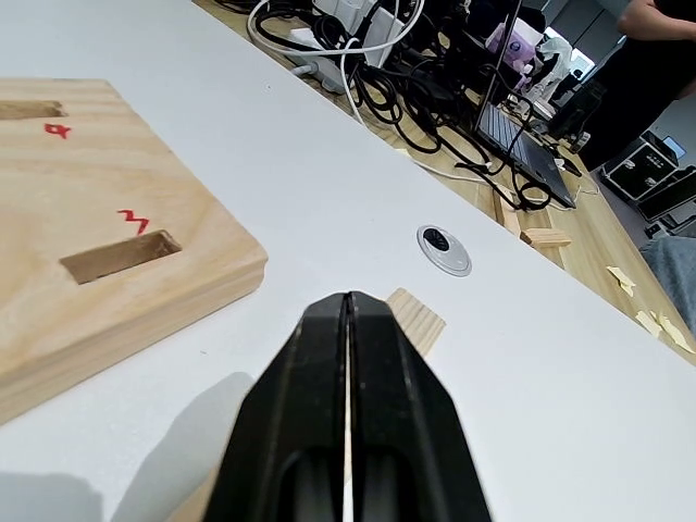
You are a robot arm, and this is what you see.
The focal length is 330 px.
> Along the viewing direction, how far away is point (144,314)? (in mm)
About 114 mm.
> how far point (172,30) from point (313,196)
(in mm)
About 214 mm.
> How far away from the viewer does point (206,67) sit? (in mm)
About 284 mm.
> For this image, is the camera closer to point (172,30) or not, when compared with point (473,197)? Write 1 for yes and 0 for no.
1
